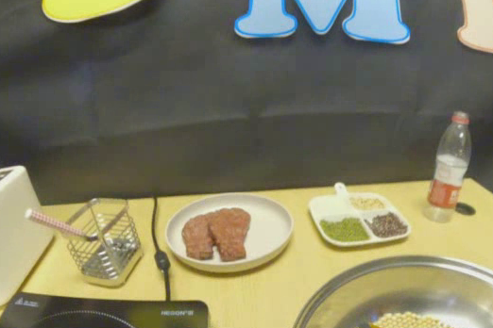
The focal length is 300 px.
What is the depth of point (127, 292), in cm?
39.0
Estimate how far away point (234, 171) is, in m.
0.641
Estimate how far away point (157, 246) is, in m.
0.460
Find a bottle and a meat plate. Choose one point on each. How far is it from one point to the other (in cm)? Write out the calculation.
Bottle: pixel (454, 148), depth: about 47.6 cm
Meat plate: pixel (269, 230), depth: about 52.9 cm
Difference in the image plane: about 37.6 cm
Depth difference = 52.9 - 47.6 = 5.3 cm
Distance = sqrt(difference in the image plane^2 + depth difference^2) = sqrt(37.6^2 + 5.3^2) = 38.0 cm
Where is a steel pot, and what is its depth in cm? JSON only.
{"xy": [446, 289], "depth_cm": 31.6}
